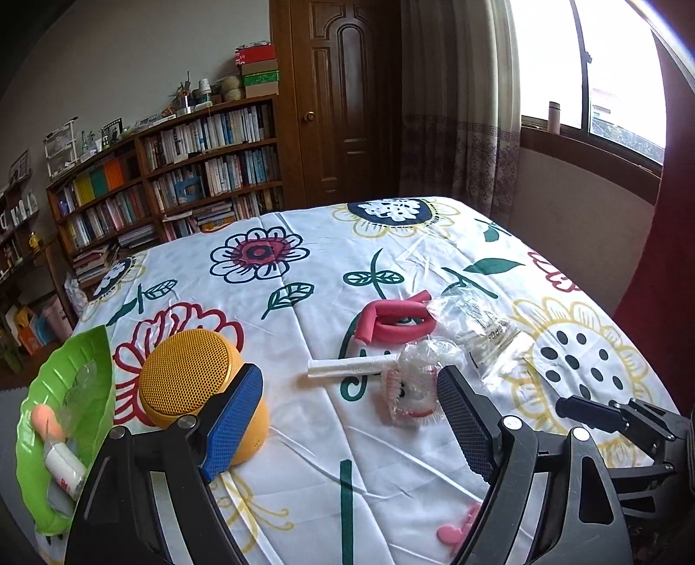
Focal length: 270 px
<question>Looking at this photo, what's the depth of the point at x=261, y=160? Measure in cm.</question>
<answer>Roughly 131.5 cm.</answer>
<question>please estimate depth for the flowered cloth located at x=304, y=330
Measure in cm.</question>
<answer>Roughly 25.2 cm.</answer>
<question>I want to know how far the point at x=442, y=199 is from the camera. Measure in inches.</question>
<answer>Roughly 21.1 in.</answer>
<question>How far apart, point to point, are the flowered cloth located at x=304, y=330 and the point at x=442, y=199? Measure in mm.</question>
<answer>Roughly 450 mm.</answer>
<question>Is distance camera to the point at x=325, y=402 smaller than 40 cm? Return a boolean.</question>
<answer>True</answer>
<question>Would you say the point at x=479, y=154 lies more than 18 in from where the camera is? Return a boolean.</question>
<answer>True</answer>
